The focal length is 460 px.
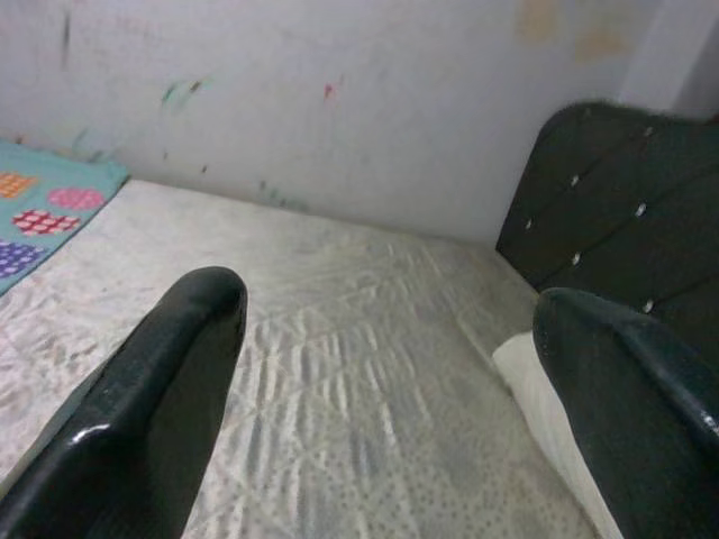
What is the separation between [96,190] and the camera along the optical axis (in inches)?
46.87

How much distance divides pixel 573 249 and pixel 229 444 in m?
1.000

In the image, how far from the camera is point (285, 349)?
2.661 feet

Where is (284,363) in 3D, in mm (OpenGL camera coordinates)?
(-140, -162, -775)

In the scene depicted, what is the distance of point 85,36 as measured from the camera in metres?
1.227

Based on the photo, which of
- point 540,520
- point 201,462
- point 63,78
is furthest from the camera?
point 63,78

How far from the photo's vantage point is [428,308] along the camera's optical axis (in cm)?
110.2

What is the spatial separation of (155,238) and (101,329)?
0.367m

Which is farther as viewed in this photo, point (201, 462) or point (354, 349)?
point (354, 349)

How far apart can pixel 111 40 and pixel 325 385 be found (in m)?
1.136

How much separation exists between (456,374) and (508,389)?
104 mm

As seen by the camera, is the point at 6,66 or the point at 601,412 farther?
the point at 6,66

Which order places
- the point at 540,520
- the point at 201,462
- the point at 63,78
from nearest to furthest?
the point at 201,462 < the point at 540,520 < the point at 63,78

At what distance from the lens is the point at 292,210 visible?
4.884ft

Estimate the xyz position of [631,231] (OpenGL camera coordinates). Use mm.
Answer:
(606, 83, -1048)

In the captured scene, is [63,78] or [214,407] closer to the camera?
[214,407]

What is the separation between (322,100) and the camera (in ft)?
4.481

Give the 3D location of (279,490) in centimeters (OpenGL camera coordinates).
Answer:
(-10.8, -27.2, -55.7)

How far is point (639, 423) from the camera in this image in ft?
0.227

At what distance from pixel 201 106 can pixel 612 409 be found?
1.451 m

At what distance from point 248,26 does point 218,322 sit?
1.398 m

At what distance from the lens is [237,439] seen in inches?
23.96

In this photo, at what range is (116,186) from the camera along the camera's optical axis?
1.236 metres
